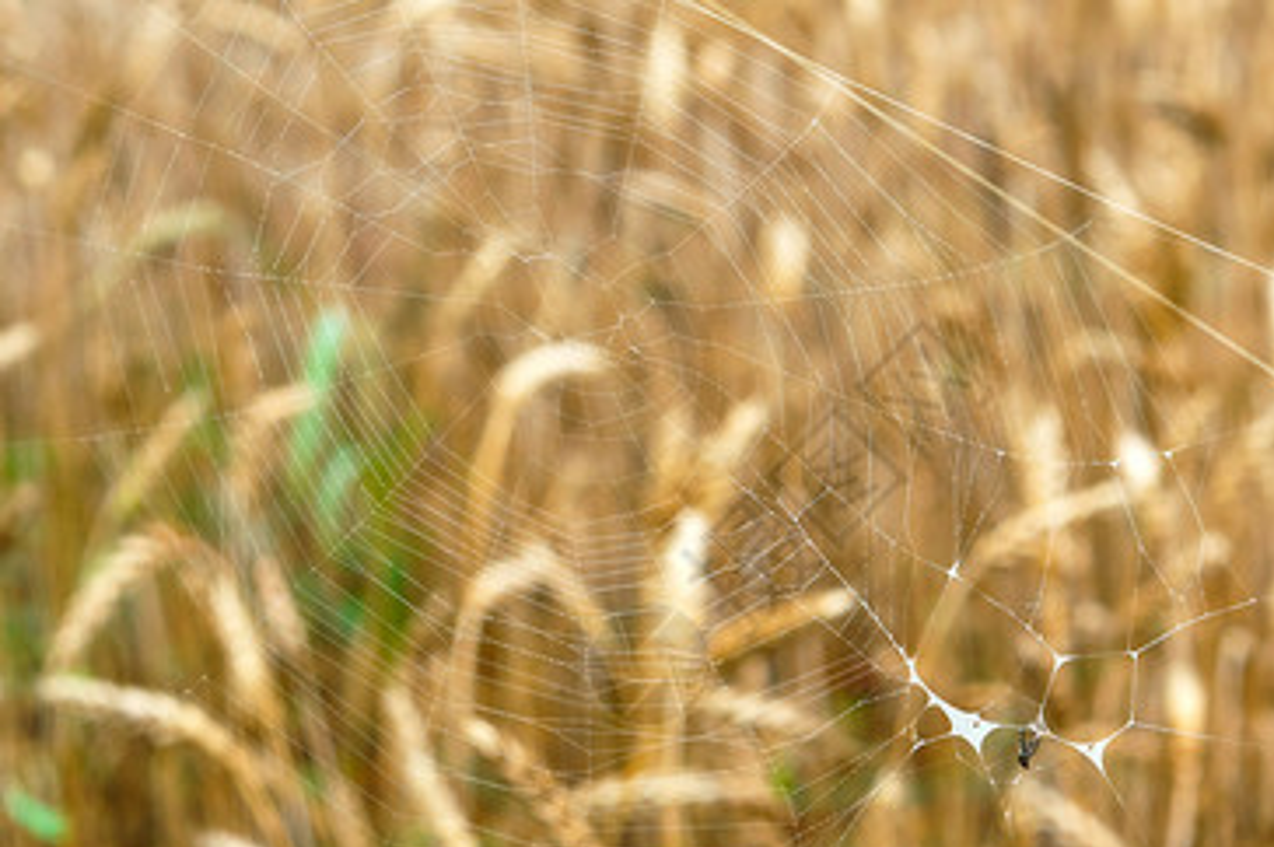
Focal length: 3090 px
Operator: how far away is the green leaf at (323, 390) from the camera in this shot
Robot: The green leaf at (323, 390) lies at roughly 1.100 m from the camera.
